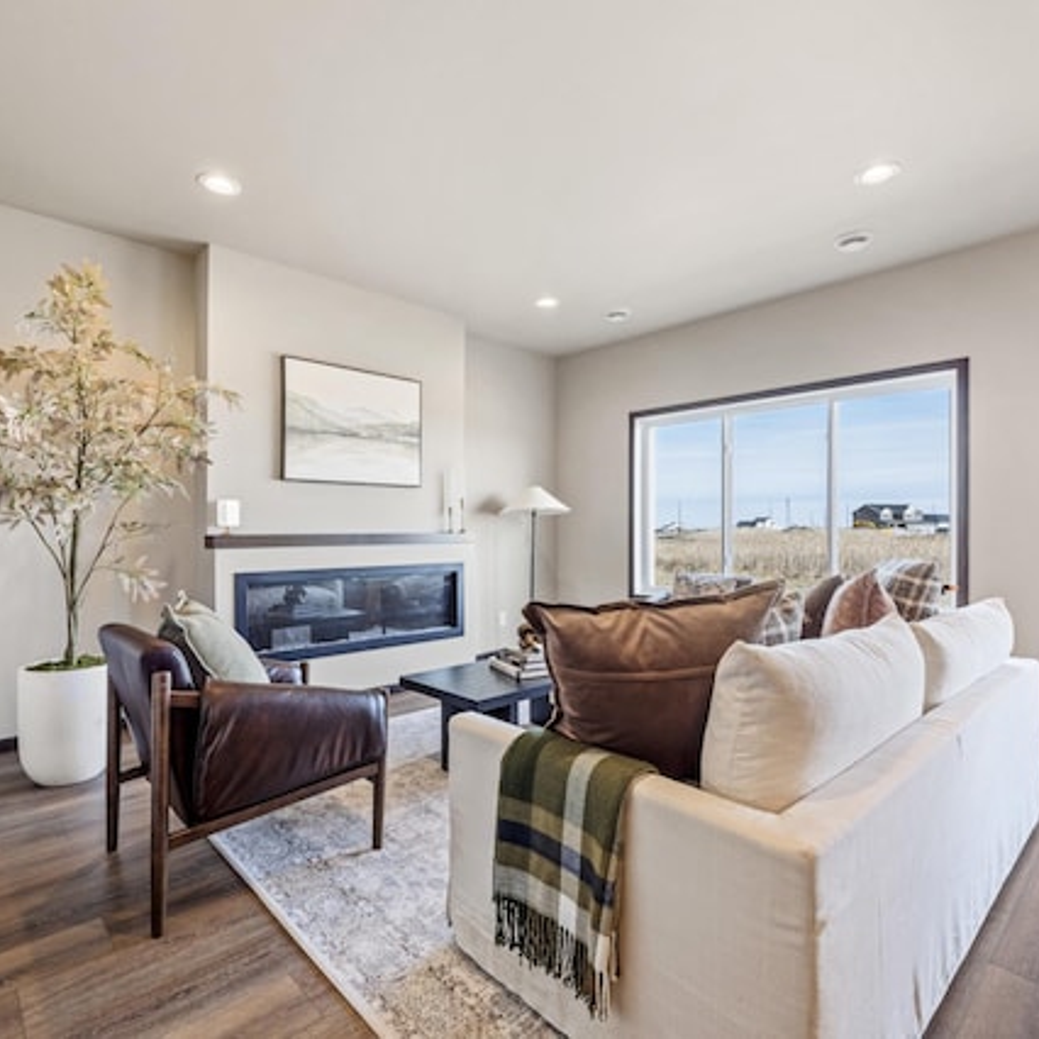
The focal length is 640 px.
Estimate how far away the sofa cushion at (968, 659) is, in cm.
187.2
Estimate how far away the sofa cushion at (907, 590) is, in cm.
261.1
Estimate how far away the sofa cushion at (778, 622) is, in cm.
183.8
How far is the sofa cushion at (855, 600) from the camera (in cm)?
218.4
